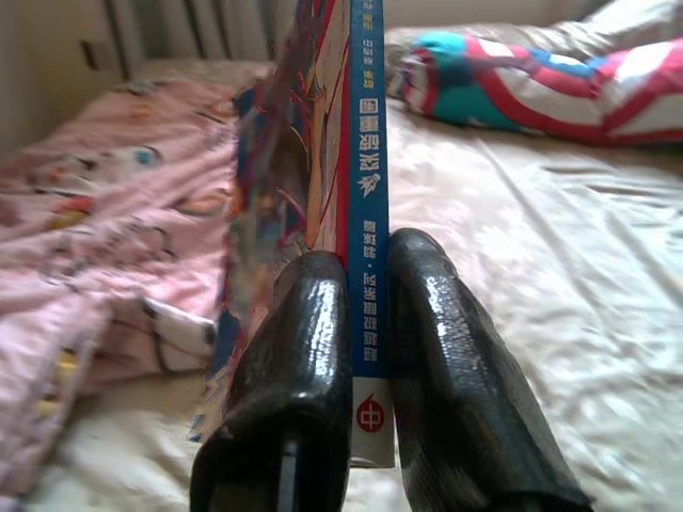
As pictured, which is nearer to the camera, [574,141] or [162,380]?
[162,380]

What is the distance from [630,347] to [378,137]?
0.61 metres

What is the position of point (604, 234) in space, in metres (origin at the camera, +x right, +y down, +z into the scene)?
(0.479, -0.029, 0.750)

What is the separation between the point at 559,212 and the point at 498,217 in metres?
0.12

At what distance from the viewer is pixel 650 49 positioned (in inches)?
36.77

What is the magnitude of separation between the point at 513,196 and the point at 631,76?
415mm

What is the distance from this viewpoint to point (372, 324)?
83mm

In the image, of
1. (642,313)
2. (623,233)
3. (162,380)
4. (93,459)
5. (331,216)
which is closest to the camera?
(331,216)

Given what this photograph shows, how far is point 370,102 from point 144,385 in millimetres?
458

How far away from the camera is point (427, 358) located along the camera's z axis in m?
0.06

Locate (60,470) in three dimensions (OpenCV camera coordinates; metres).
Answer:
(-0.253, 0.202, 0.388)

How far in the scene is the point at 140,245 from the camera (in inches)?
22.33

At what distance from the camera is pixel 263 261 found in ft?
0.63

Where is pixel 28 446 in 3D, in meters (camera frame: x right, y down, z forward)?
(-0.262, 0.167, 0.361)

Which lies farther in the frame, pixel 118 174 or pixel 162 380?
pixel 118 174

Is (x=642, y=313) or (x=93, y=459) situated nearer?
(x=93, y=459)

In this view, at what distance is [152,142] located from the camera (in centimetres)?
85.4

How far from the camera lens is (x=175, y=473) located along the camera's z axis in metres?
0.39

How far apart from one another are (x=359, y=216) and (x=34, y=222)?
0.70m

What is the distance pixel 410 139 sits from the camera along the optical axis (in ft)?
3.29

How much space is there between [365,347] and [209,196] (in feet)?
2.18

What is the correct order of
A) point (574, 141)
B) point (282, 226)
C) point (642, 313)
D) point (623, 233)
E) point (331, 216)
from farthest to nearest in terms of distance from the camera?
1. point (574, 141)
2. point (623, 233)
3. point (642, 313)
4. point (282, 226)
5. point (331, 216)

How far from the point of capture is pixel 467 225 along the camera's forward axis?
749mm
